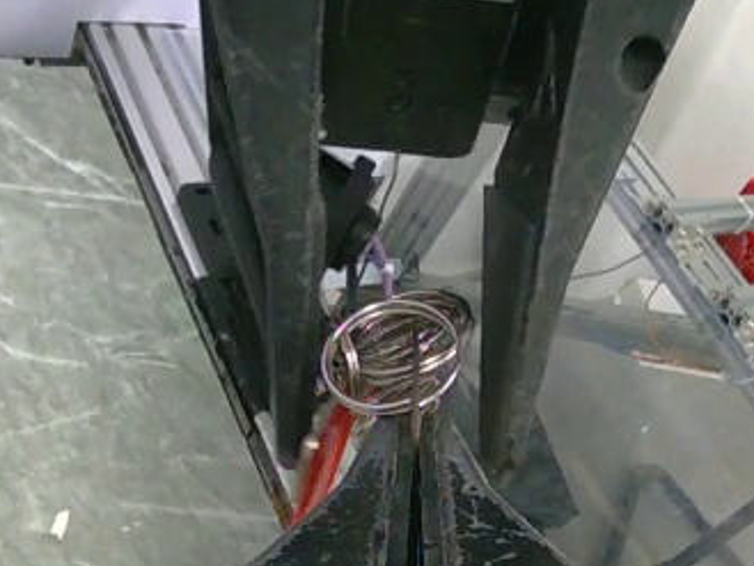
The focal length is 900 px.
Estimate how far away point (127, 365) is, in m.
0.558
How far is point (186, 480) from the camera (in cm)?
52.8
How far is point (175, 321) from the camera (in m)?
0.594
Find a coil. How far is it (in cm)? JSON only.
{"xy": [370, 376], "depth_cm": 15.2}
